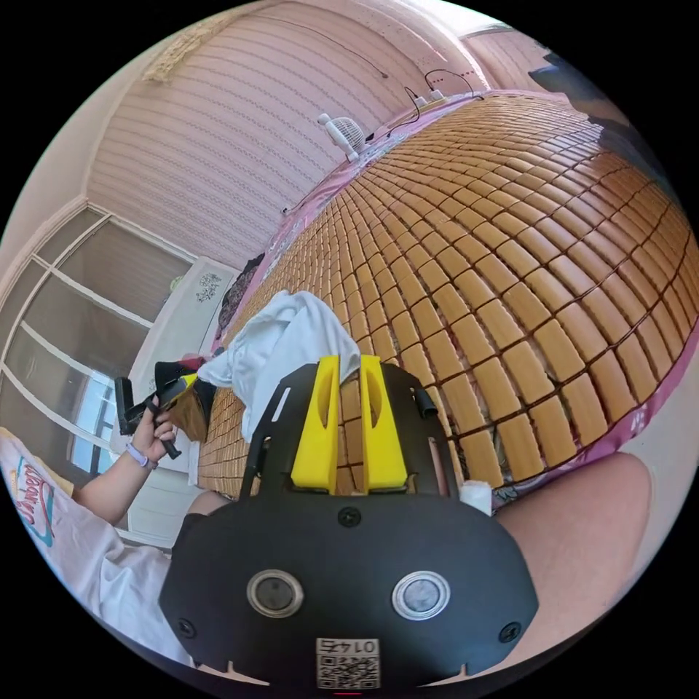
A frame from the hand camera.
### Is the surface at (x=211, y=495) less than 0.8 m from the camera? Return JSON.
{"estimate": true}

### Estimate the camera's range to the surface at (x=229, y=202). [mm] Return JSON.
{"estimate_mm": 1264}

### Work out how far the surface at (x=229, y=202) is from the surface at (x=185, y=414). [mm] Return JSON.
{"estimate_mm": 1698}

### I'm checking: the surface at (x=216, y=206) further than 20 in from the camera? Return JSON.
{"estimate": true}

